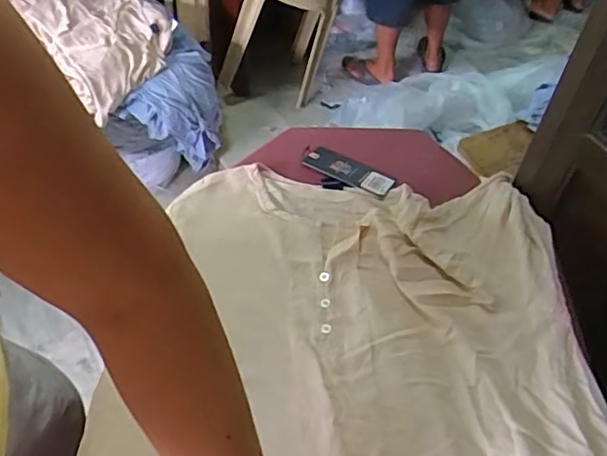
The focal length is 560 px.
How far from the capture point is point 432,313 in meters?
0.57

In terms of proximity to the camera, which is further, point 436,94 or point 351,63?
point 351,63

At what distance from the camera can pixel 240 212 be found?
682 mm

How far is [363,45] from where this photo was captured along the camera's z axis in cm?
227.4

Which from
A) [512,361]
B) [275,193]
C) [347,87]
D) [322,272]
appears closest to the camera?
[512,361]

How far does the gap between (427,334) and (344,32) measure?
1.87 metres

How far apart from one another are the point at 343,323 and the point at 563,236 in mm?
307

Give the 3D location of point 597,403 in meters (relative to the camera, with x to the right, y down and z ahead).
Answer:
(0.269, 0.161, 0.514)

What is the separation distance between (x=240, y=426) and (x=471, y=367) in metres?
0.28

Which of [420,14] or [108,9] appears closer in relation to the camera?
[108,9]

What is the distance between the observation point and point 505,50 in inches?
95.81

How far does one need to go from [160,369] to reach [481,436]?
30.7 centimetres

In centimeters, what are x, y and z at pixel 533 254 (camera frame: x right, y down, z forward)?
(24.9, 2.9, 60.7)

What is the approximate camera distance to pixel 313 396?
1.699 feet

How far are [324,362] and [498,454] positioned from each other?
17.2cm

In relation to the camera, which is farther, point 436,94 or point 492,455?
point 436,94

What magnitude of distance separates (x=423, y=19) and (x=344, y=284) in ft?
6.45

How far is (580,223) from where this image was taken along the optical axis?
0.66 meters

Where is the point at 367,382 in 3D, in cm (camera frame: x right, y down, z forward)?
(6.1, 14.6, 53.1)

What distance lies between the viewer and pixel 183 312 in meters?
0.31

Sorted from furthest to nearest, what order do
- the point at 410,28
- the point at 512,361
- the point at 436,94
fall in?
1. the point at 410,28
2. the point at 436,94
3. the point at 512,361

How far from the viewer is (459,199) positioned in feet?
2.22

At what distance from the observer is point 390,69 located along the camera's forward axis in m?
2.30
